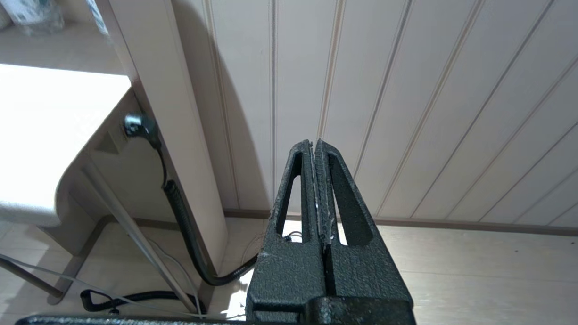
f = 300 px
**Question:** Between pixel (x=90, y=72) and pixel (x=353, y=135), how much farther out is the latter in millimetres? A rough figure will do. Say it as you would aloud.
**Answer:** Three hundred thirty-five millimetres.

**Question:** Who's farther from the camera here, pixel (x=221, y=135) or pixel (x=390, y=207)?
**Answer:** Pixel (x=390, y=207).

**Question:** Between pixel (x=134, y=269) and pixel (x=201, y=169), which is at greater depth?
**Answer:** Pixel (x=134, y=269).

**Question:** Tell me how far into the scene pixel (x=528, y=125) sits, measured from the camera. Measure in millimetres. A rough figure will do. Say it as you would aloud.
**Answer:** Seven hundred seven millimetres.

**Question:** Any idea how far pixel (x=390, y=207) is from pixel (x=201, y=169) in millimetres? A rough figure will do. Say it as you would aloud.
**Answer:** Six hundred eighteen millimetres.

